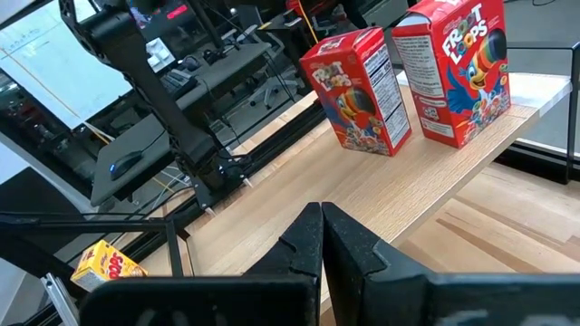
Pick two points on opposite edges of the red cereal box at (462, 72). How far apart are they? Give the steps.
True span ≈ 8.9 cm
Opposite edges: (407, 76), (506, 69)
Span in the image = √((506 - 407)² + (76 - 69)²) = 99 px
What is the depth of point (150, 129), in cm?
118.4
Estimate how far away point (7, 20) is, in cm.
267.6
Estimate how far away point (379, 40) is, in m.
0.259
